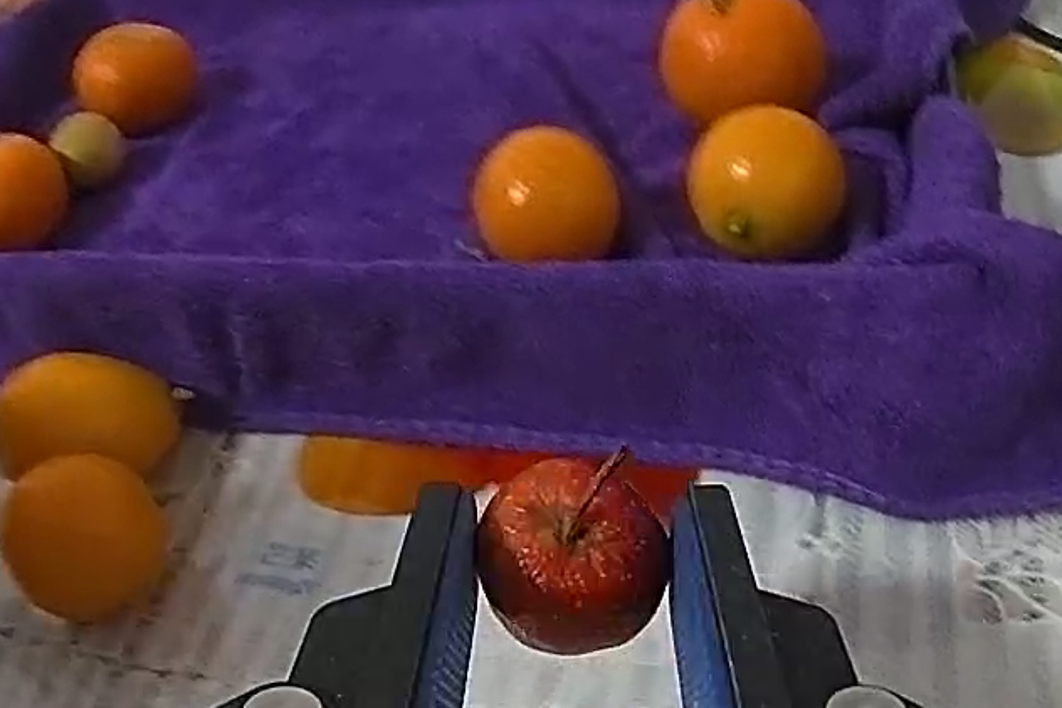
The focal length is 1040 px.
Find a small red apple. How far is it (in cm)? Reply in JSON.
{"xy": [567, 537], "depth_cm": 11.2}
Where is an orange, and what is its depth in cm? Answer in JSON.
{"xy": [763, 180], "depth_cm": 21.2}
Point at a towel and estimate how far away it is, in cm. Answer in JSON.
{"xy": [1034, 348], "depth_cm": 16.1}
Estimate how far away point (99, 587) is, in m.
0.167
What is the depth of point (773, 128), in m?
0.217
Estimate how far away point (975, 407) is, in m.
0.163
